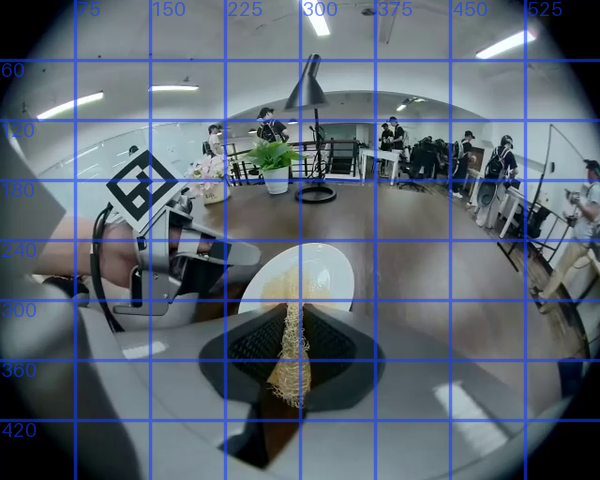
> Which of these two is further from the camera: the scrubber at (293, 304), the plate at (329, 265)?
the plate
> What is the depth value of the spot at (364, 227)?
It's about 29.0 cm away.
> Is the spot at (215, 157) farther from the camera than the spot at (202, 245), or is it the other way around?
It's the spot at (215, 157).
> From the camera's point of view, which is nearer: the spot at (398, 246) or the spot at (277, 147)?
The spot at (398, 246), it seems.
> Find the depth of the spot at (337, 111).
305.5 cm or so.
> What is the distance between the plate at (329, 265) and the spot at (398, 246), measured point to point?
roughly 14.4 cm
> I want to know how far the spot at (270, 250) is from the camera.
The spot at (270, 250) sits about 25.6 cm away.
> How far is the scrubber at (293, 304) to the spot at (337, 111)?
It's about 469.6 cm.
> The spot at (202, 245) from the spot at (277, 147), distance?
I'd say 43.6 cm.
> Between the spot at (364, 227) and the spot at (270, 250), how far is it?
I get 20.3 cm.
